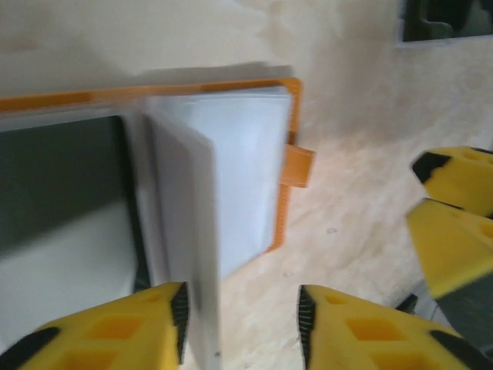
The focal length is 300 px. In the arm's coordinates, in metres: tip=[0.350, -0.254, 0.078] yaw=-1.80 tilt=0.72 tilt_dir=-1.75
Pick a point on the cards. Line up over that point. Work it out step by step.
Cards: at (61, 177)
Where the gripper would land: (175, 240)
Offset right in the picture ≈ -0.033 m
Offset up in the picture ≈ 0.033 m
Picture right, in the arm's axes = (cos(yaw), sin(yaw)) = (cos(-1.80), sin(-1.80)) = (-0.227, -0.974)
Picture up, in the arm's axes = (-sin(yaw), cos(yaw)) = (0.974, -0.227)
Move = offset right × picture right + offset up × picture up = -0.033 × (-0.227, -0.974) + 0.033 × (0.974, -0.227) = (0.040, 0.025) m
New position = tip + move = (0.350, -0.254) + (0.040, 0.025) = (0.390, -0.229) m
Length of the move = √(0.040² + 0.025²) = 0.047 m
Lined up before moving (within 0.02 m)? 0.047 ≥ 0.02, so no
